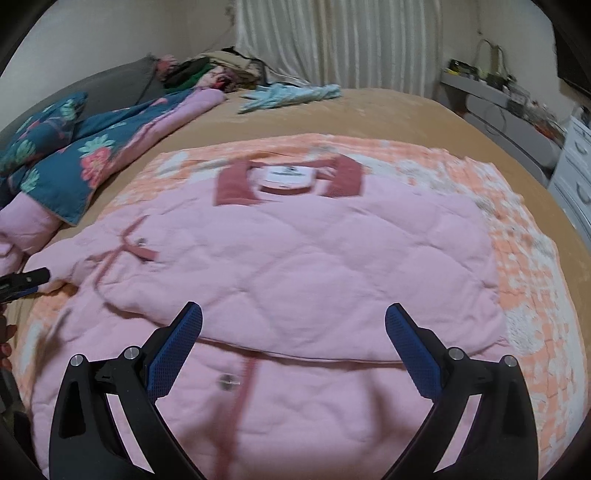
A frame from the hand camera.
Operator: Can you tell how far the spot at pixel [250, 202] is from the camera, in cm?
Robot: 29.9
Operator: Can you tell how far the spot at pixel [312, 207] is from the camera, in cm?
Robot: 24.0
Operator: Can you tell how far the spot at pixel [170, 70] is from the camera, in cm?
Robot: 132.9
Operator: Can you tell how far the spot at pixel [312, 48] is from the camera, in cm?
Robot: 171.1
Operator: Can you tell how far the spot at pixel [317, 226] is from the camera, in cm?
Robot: 21.9
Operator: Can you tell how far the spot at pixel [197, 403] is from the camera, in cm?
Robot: 13.2
